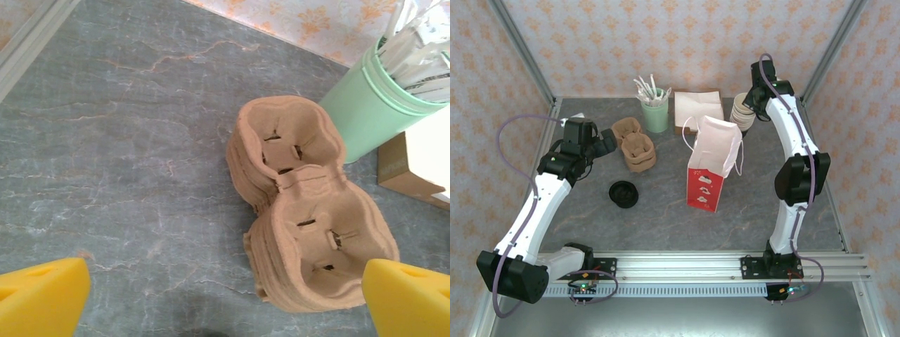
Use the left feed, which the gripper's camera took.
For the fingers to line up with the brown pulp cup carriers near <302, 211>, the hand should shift 74 millimeters to the right.
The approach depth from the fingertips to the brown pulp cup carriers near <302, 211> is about 153 millimeters.
